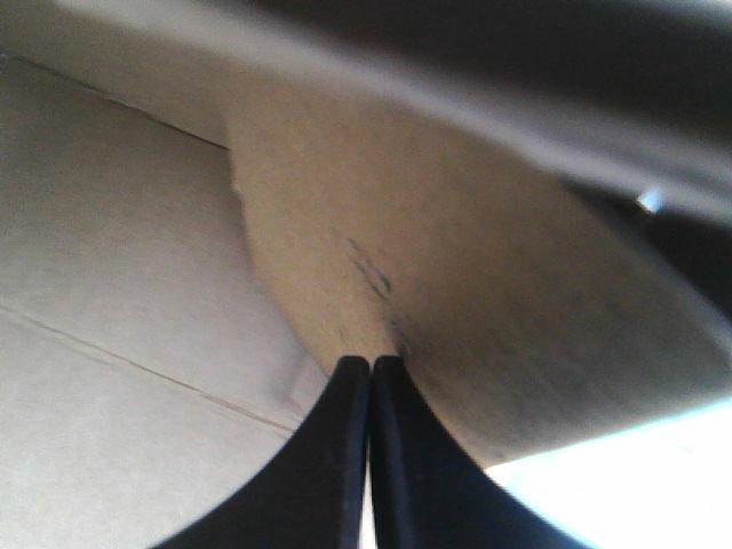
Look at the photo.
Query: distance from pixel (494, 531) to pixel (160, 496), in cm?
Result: around 20.3 cm
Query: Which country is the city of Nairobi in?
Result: Nairobi is in Kenya.
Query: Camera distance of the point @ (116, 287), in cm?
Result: around 25.4 cm
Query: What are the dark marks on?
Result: the brown cardboard-like panel
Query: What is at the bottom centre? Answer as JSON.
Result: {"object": "dark gripper fingers"}
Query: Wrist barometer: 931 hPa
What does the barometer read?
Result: The wrist barometer reads 931 hPa.
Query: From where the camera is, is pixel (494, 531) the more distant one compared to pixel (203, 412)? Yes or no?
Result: no
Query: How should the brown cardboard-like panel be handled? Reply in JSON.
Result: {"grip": "gentle pinch on an edge", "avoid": "squeezing hard or creasing it"}
